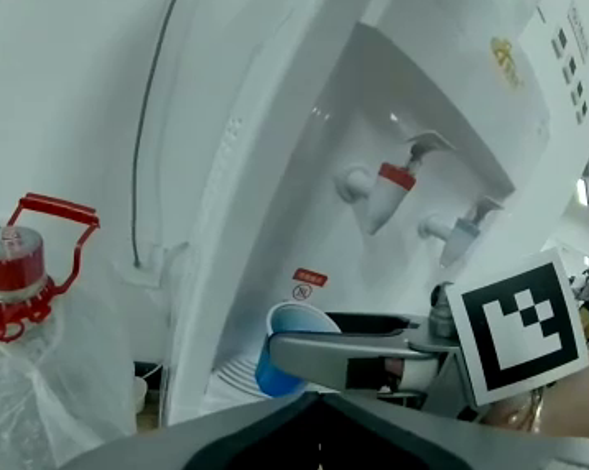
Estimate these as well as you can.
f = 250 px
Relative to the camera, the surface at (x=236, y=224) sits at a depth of 15.2 centimetres.
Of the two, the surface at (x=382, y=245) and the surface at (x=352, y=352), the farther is the surface at (x=382, y=245).
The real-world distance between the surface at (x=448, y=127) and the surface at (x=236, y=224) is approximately 17.6 centimetres.
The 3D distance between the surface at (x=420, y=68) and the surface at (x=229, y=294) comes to 20.0 centimetres.
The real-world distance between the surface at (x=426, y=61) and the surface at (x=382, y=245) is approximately 16.0 centimetres.
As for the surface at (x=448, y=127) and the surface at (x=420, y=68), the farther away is the surface at (x=448, y=127).
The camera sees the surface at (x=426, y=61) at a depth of 13.6 centimetres.
